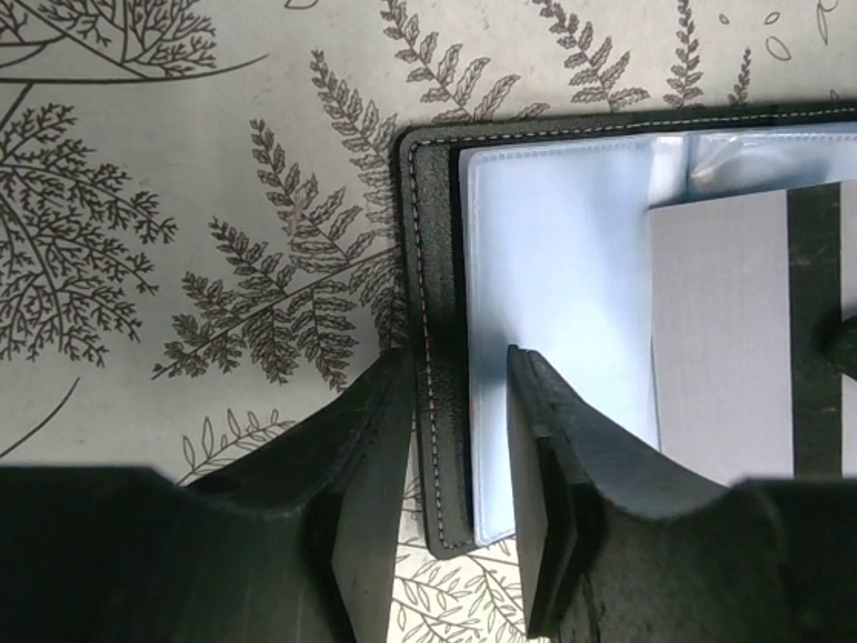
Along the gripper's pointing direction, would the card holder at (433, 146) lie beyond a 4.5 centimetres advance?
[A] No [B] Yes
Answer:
[A] No
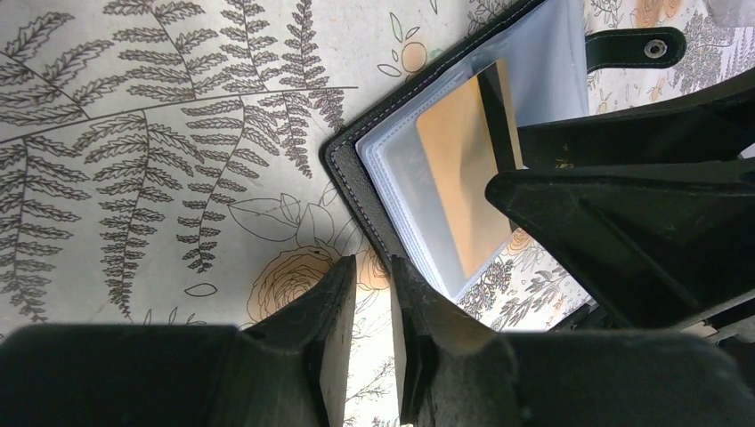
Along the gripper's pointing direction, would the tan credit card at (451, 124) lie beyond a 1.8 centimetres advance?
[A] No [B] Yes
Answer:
[B] Yes
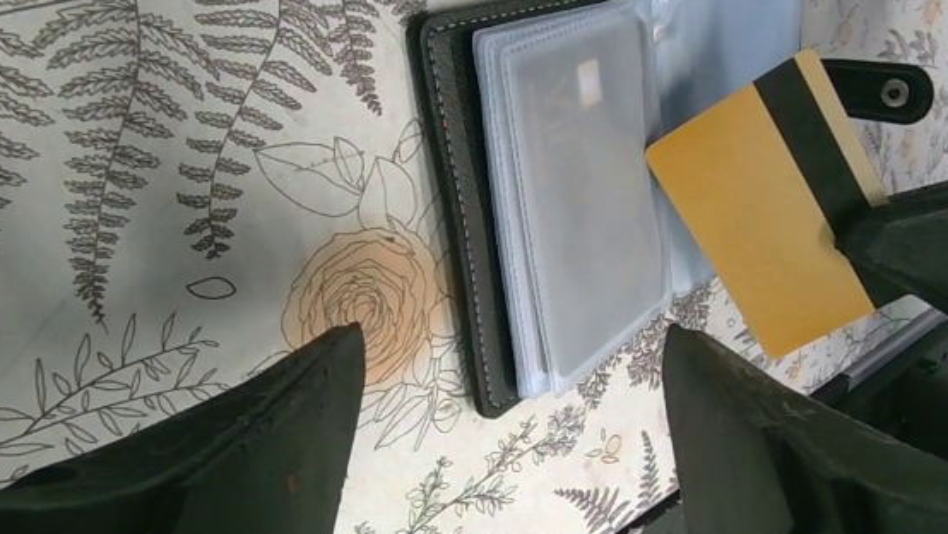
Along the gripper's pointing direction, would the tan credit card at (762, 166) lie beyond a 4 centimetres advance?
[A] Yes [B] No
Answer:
[A] Yes
